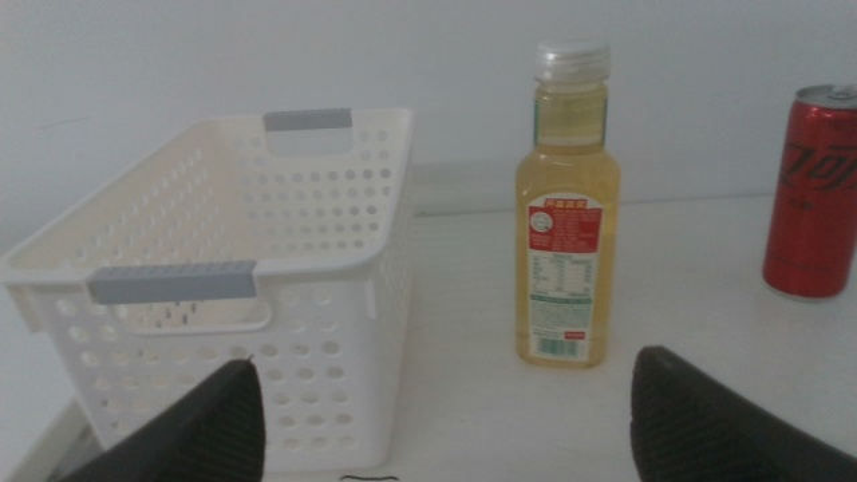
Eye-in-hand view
distance from camera to the upright yellow-liquid plastic bottle at [567, 213] (centimeters)?
Answer:
34.1
Would the white perforated basket at [201, 273] remain out ahead of the end effector after it moves 30 centimeters forward? Return a boolean.
Answer:
false
Should the hand be moved left or right to match up with the upright yellow-liquid plastic bottle at [567, 213]?
Answer:
right
What's the left-right separation from the fingertips to the white perforated basket at [201, 273] (centimeters)? Use signs: + is right.
Answer:
-9.9
